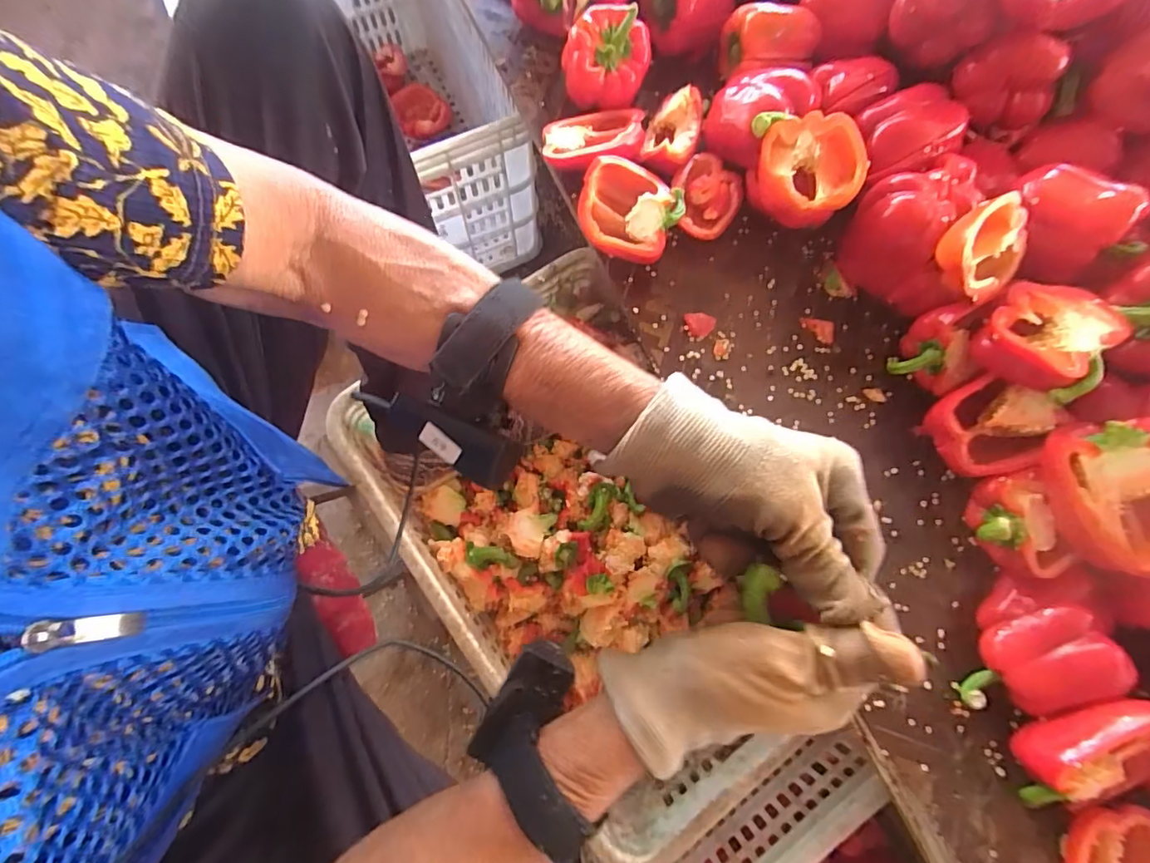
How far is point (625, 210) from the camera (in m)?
0.466
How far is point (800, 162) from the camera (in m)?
0.433
